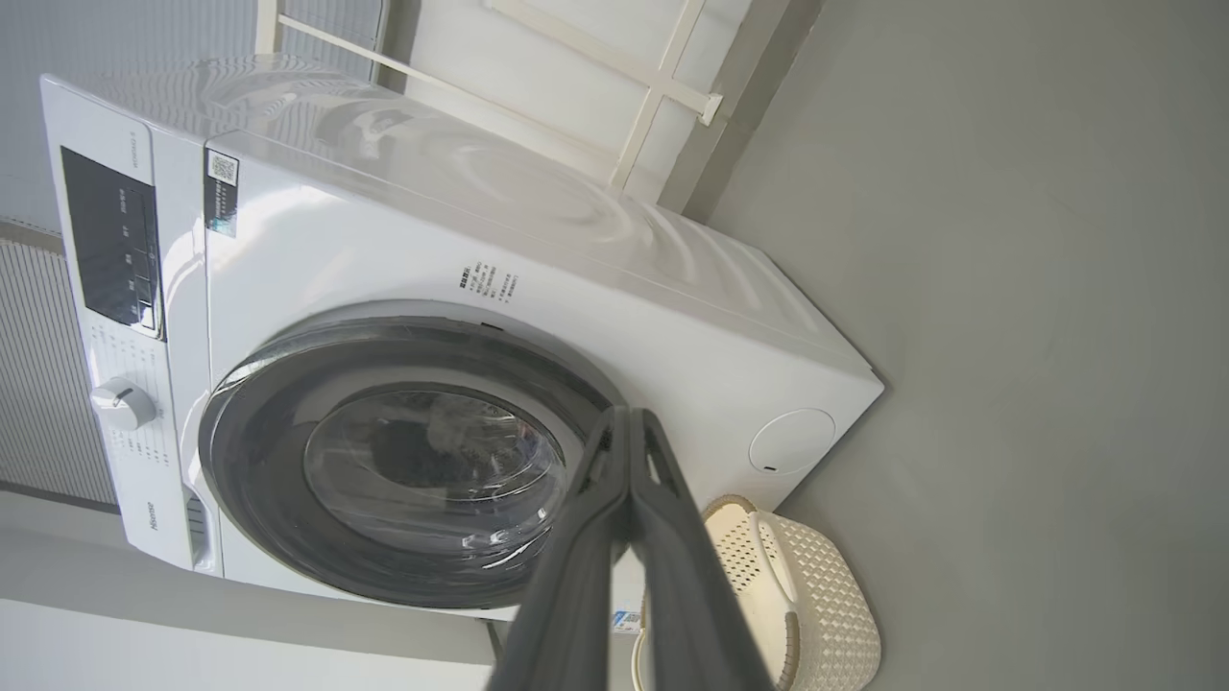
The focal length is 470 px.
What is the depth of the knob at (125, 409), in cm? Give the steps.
Actual span ~ 5.2 cm
Edges: (109, 380), (136, 428)
Span in pixels = sqrt((136 - 109)**2 + (428 - 380)**2) = 55 px
Distance from the camera = focal length * actual span / span in pixels = 470 * 5.2 / 55 = 44.4 cm
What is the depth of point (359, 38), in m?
0.940
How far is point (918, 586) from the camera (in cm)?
44.0
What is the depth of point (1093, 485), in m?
0.335
